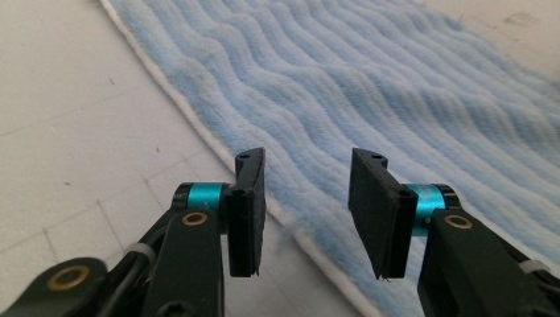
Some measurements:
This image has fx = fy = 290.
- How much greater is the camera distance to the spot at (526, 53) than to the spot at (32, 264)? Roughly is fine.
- Approx. 157 millimeters.
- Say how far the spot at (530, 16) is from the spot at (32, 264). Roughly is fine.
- Approx. 463 millimeters.
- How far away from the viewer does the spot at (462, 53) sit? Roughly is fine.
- Approx. 243 millimeters.
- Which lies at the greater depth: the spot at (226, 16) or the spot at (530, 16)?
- The spot at (530, 16).
